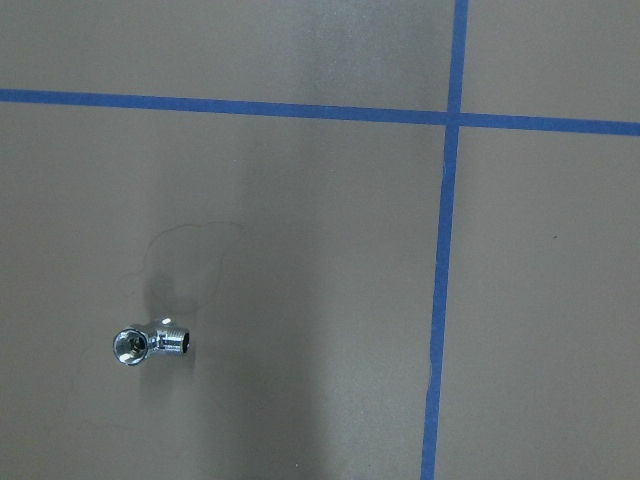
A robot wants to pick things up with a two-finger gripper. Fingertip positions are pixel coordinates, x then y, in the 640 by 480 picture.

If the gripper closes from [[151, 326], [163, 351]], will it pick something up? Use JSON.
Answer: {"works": false, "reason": "too_narrow"}

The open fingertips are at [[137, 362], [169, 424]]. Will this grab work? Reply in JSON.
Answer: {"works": false, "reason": "finger_hits_object"}

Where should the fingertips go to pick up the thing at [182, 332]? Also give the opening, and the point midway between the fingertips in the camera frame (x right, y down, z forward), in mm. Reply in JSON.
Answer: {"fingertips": [[156, 303], [162, 369]], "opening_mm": 48, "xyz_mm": [-115, 70, 331]}

